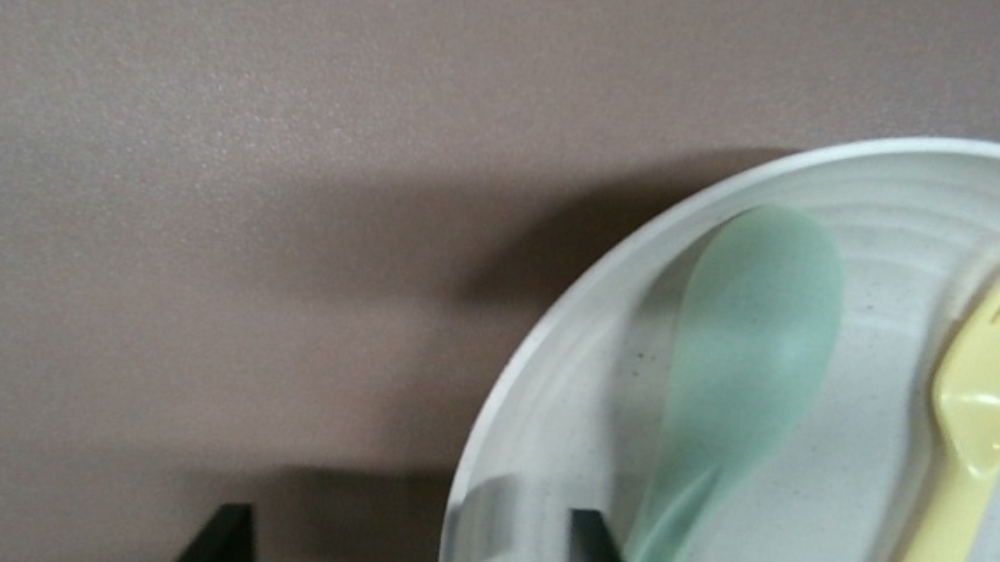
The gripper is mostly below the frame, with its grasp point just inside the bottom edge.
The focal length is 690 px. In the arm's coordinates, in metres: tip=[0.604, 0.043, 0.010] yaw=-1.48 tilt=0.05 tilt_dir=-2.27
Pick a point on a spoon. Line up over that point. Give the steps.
Spoon: pixel (748, 347)
Where the gripper would land: (412, 533)
Gap right in the image ≈ 0.082 m
Gap up in the image ≈ 0.050 m
Image right, in the arm's axes = (cos(yaw), sin(yaw)) = (cos(-1.48), sin(-1.48)) = (0.091, -0.996)
Image up, in the arm's axes = (-sin(yaw), cos(yaw)) = (0.996, 0.091)
Move = gap right * image right + gap up * image up = 0.082 * (0.091, -0.996) + 0.050 * (0.996, 0.091) = (0.057, -0.077) m
Goal = tip + move = (0.604, 0.043) + (0.057, -0.077) = (0.661, -0.034) m
Distance to move = sqrt(0.057^2 + (-0.077)^2) = 0.096 m
Lined up to begin with (within 0.02 m)? 0.096 >= 0.02, so no
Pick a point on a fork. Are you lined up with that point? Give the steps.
Fork: pixel (963, 453)
Where the gripper would land: (412, 533)
Gap right in the image ≈ 0.141 m
Gap up in the image ≈ 0.019 m
Image right, in the arm's axes = (cos(yaw), sin(yaw)) = (cos(-1.48), sin(-1.48)) = (0.091, -0.996)
Image up, in the arm's axes = (-sin(yaw), cos(yaw)) = (0.996, 0.091)
Move = gap right * image right + gap up * image up = 0.141 * (0.091, -0.996) + 0.019 * (0.996, 0.091) = (0.032, -0.139) m
Goal = tip + move = (0.604, 0.043) + (0.032, -0.139) = (0.636, -0.096) m
Distance to move = sqrt(0.032^2 + (-0.139)^2) = 0.143 m
Lined up (within 0.02 m)? 0.143 >= 0.02, so no
